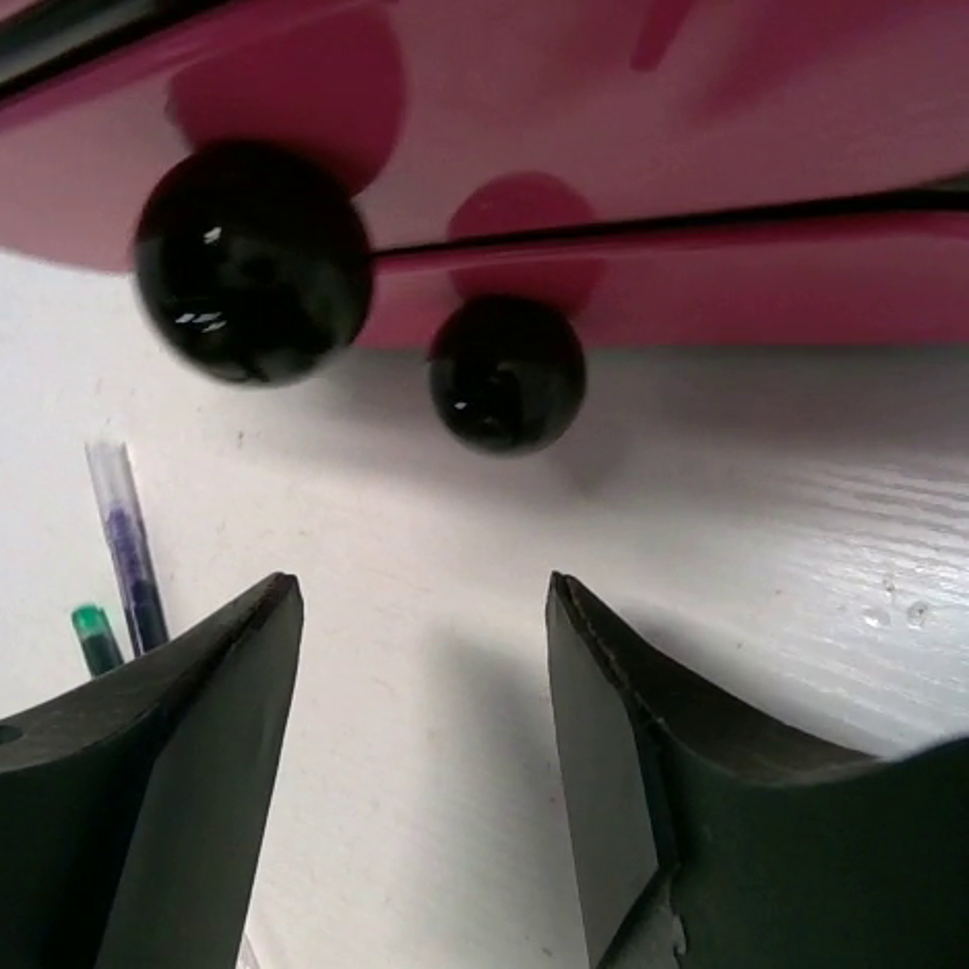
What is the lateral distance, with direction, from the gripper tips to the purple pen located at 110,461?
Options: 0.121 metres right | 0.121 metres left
0.121 metres left
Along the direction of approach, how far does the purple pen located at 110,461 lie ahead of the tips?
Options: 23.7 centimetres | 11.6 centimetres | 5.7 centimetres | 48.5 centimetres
11.6 centimetres
